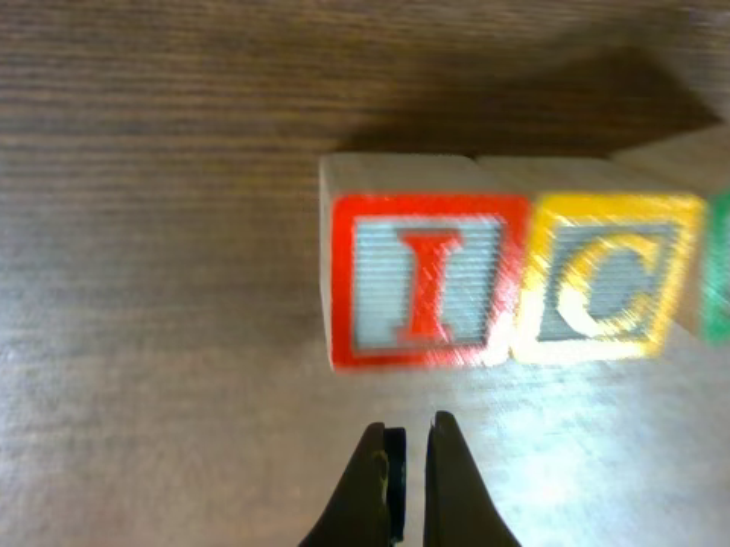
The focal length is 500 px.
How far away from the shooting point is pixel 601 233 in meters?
0.07

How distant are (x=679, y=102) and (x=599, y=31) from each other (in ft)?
0.08

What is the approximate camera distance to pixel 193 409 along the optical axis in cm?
11.6

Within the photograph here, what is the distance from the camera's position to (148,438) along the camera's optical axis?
0.385 ft

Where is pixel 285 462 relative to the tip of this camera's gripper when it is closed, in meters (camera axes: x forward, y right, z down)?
(0.031, -0.025, 0.014)

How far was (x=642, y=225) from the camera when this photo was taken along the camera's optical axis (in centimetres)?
7.5

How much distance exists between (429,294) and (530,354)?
22mm

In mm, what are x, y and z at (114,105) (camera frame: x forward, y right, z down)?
(88, -43, -29)

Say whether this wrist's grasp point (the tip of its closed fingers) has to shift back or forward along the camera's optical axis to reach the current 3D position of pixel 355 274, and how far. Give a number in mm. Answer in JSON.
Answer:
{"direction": "back", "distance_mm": 22}

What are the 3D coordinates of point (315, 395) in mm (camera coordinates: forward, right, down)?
(118, -12, 29)

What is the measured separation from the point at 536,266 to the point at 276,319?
0.189 ft

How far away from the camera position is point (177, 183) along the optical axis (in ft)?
0.31

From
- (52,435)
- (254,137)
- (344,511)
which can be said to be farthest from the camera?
(52,435)

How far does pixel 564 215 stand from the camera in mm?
73

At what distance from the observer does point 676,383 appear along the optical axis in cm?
13.1

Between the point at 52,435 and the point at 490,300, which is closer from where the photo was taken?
the point at 490,300

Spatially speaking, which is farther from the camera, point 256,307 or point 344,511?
point 256,307

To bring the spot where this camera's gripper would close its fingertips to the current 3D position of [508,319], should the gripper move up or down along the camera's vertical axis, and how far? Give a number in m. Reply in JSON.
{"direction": "up", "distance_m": 0.026}

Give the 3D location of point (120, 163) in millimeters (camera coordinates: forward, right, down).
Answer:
(92, -44, -20)

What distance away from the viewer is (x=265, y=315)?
0.354 ft

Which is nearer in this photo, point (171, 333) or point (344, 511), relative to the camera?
point (344, 511)

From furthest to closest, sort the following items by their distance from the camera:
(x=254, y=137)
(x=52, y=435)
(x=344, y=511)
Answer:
(x=52, y=435)
(x=254, y=137)
(x=344, y=511)

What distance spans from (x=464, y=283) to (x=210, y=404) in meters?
0.07

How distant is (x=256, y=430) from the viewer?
0.12 meters

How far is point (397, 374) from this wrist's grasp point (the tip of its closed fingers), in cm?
2.6

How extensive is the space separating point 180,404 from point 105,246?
0.130ft

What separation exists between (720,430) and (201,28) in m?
0.17
